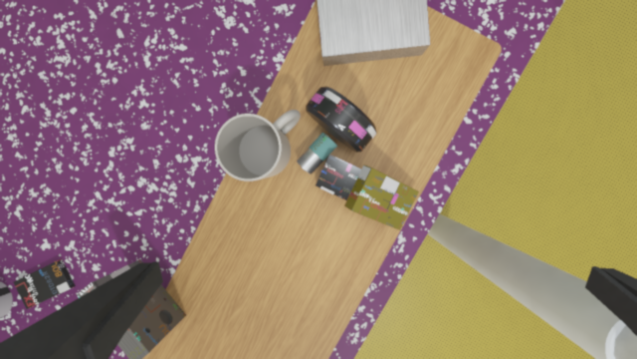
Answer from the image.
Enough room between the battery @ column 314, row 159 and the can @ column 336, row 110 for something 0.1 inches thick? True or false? true
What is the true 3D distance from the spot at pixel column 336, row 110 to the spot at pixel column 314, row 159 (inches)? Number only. 3.2
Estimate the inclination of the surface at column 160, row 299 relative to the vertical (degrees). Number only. 0
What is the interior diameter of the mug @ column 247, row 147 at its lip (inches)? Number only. 2.6
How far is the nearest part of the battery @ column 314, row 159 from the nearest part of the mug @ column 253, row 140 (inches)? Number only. 0.4
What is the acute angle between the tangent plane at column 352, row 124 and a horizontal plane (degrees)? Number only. 22
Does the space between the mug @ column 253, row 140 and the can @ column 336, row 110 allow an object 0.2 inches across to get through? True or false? true
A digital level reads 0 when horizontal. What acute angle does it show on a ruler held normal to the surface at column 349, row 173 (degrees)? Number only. 90
